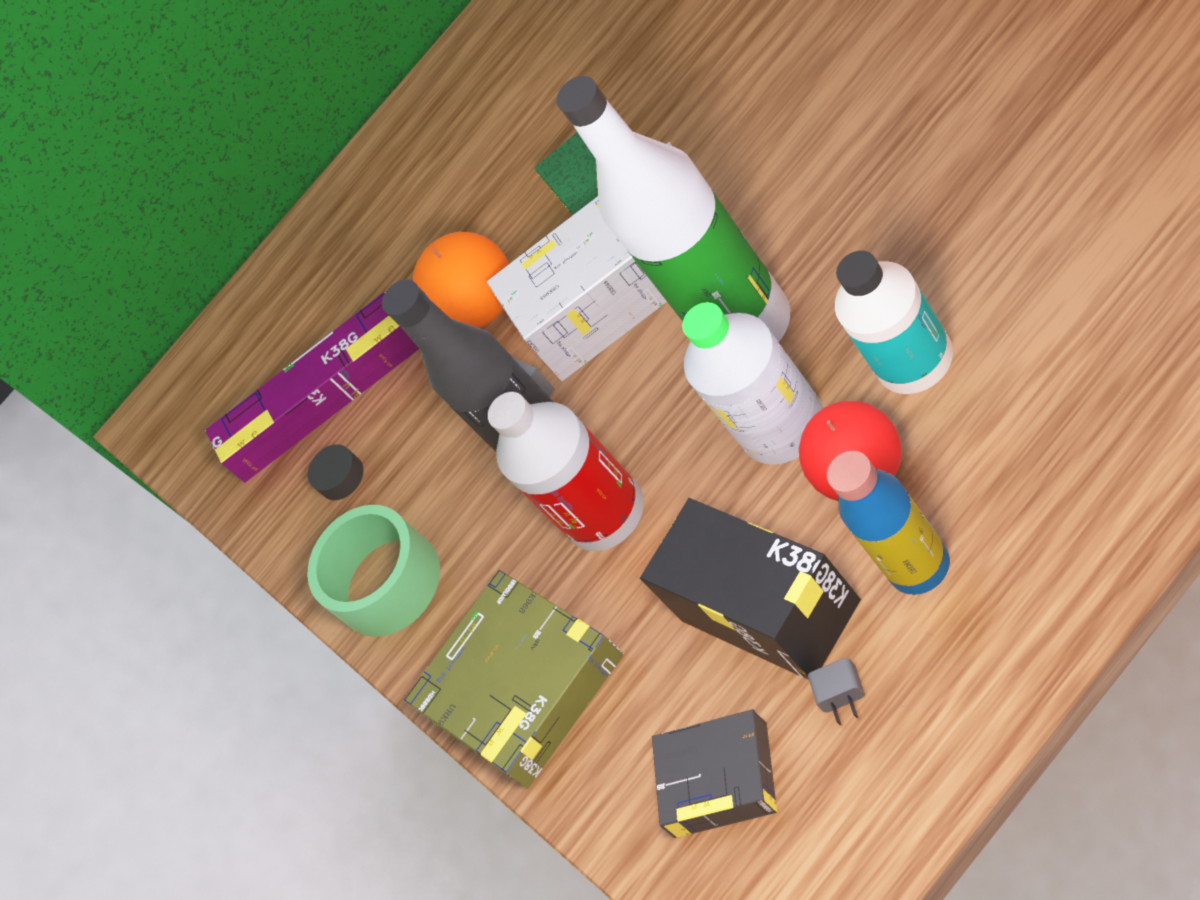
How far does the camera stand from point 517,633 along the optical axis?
1.609 metres

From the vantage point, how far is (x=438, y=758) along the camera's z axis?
2402 mm

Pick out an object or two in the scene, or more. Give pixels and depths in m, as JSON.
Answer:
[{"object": "box", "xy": [310, 390], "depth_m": 1.819}]

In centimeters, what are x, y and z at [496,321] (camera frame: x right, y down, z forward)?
(-8.7, -10.7, 181.7)

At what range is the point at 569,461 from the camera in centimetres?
156.6

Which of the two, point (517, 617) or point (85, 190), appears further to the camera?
point (85, 190)

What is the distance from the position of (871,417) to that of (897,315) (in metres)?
0.074

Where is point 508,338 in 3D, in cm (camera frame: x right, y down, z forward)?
(-7.6, -9.3, 180.2)

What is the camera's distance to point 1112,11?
5.537ft

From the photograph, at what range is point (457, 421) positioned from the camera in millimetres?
1783

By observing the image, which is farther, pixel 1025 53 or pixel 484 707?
pixel 1025 53

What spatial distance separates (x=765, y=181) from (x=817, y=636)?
0.431 metres

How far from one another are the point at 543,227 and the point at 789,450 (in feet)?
1.171

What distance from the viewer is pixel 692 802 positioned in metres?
1.486

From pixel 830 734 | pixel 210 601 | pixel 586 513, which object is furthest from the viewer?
pixel 210 601

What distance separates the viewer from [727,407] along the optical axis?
155.6 cm

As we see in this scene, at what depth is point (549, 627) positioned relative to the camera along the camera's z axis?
1.599 m

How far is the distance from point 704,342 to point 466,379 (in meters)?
0.190
